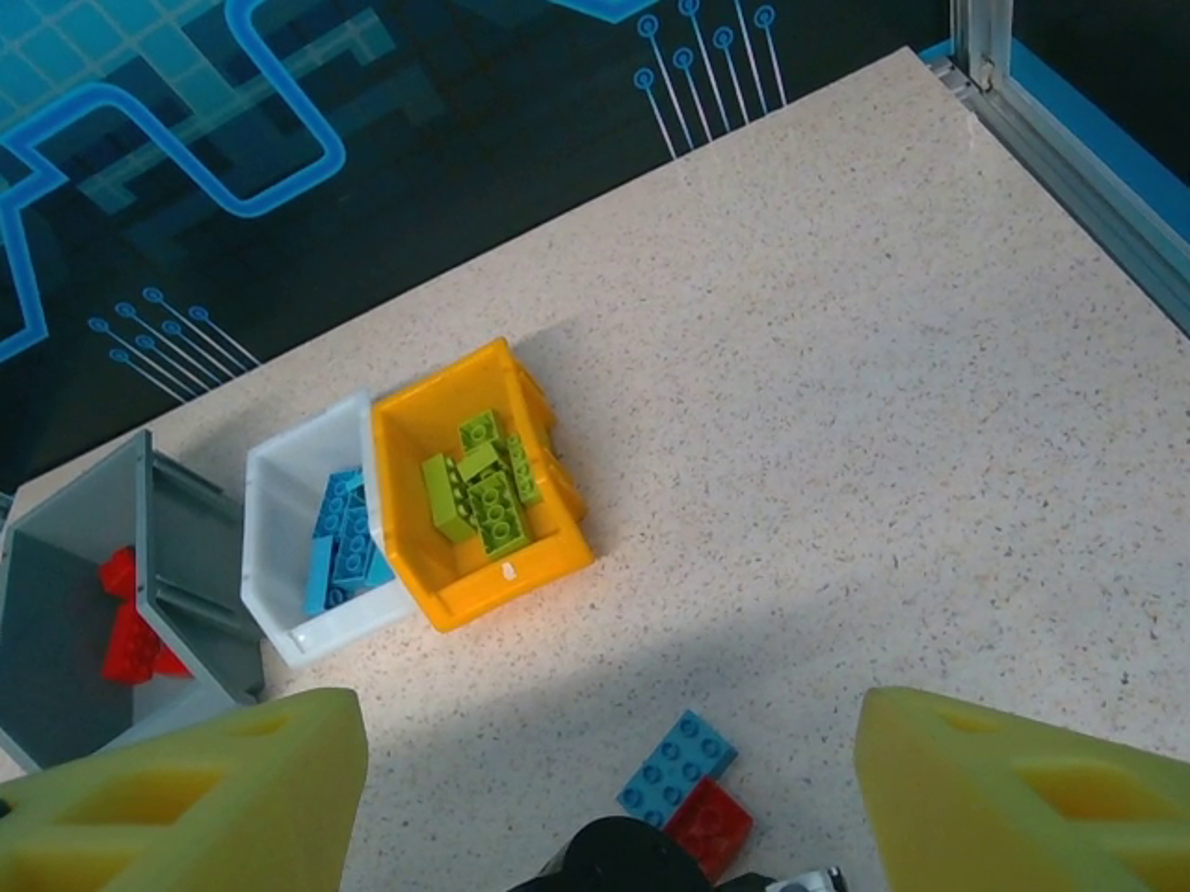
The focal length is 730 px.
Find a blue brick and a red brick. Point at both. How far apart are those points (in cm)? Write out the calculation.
Blue brick: pixel (677, 764), depth ≈ 39.4 cm
Red brick: pixel (713, 820), depth ≈ 37.3 cm
Difference across the image ≈ 2.5 cm
Depth difference = 39.4 − 37.3 = 2.1 cm
Straight-line distance = √(difference across the image² + depth difference²) = √(2.5² + 2.1²) = 3.3 cm
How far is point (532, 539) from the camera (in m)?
0.520
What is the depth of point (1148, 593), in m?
0.364
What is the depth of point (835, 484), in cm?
46.2
